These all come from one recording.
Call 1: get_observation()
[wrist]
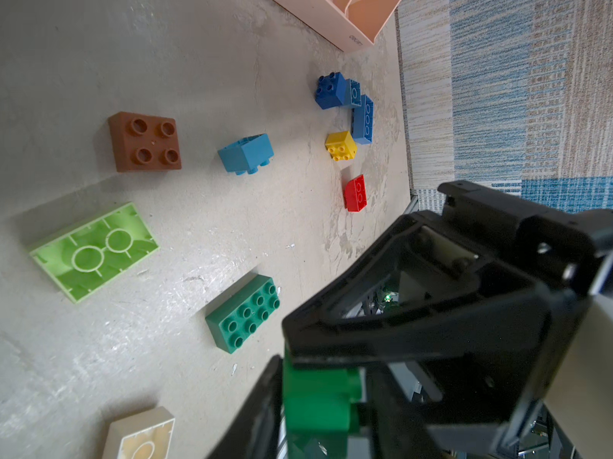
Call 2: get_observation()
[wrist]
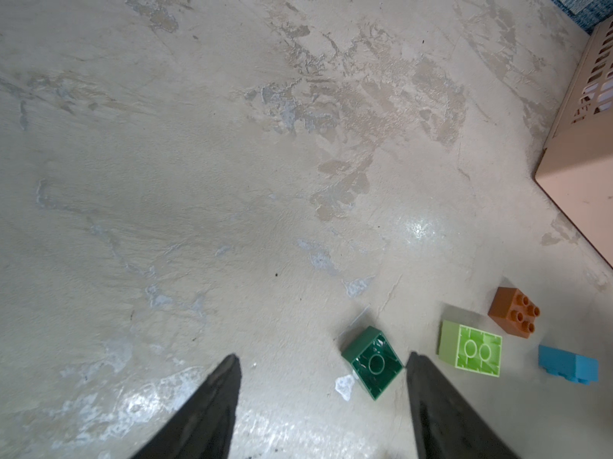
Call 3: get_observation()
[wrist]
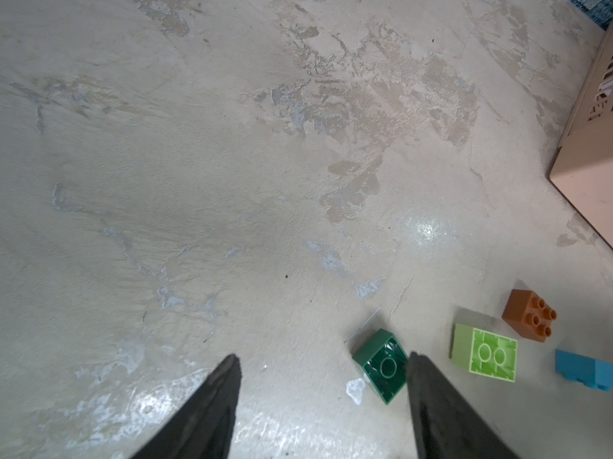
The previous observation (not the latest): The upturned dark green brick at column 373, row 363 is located 4 inches from the end effector's fingertips.
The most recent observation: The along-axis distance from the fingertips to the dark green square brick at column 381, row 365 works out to 2 inches.
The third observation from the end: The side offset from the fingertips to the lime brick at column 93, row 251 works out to 5 inches left.
